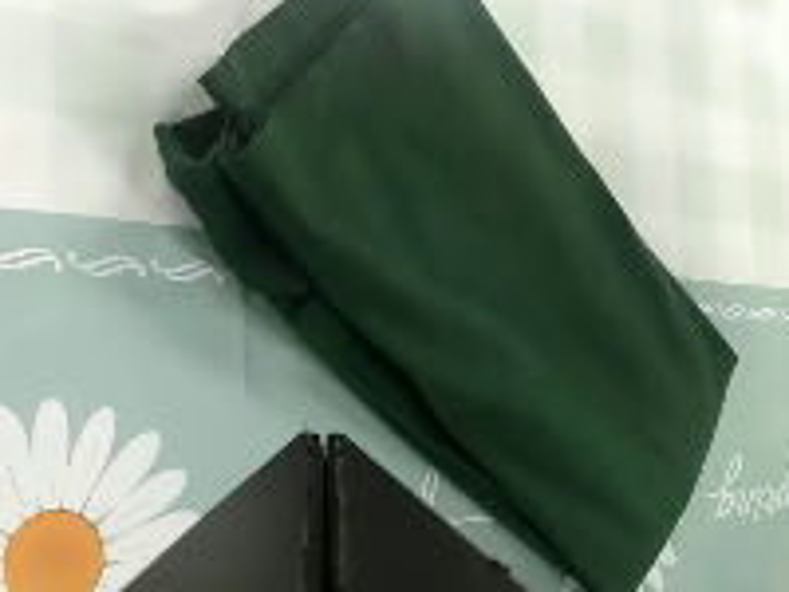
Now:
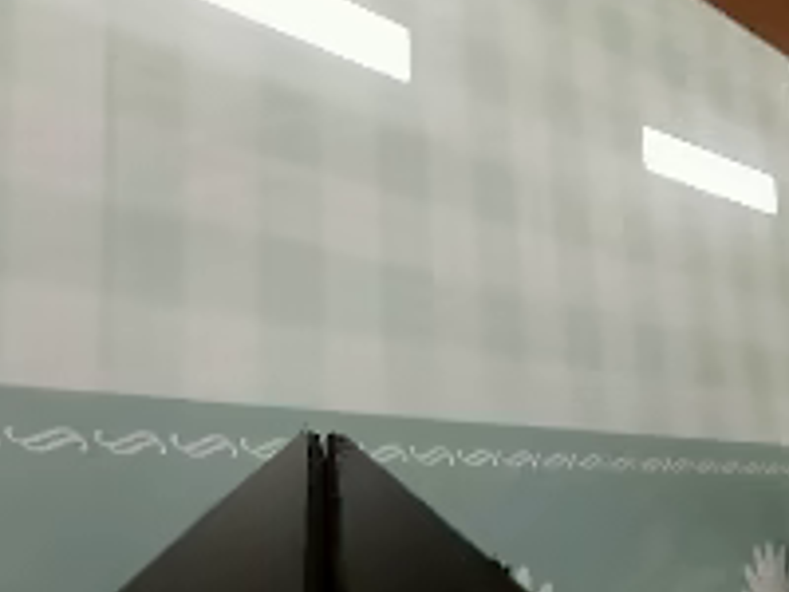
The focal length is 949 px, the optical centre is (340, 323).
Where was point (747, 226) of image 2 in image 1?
out of view
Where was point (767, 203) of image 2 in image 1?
out of view
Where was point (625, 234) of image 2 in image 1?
[743, 87]
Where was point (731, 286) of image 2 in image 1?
out of view
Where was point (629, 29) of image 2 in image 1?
out of view
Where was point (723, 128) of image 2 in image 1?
out of view
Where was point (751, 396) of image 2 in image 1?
out of view
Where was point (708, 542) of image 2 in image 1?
out of view
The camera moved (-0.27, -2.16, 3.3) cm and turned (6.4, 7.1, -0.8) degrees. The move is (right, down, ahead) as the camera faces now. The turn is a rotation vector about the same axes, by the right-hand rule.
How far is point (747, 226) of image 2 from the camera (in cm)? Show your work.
In image 1: out of view, so can't triangulate
Estimated depth ≈ 78.0 cm
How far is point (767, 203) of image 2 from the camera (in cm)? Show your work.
In image 1: out of view, so can't triangulate
Estimated depth ≈ 81.4 cm
